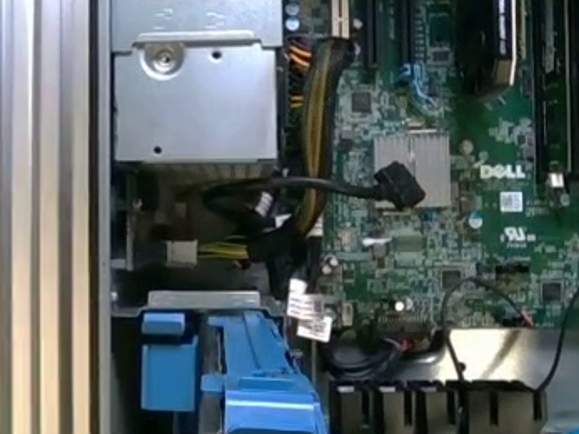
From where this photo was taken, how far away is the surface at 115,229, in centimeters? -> 25.7 centimeters
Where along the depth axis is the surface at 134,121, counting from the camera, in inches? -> 9.8 inches
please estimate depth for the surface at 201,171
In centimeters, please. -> 27.6 centimeters
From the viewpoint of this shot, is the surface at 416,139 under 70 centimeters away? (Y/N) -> Y
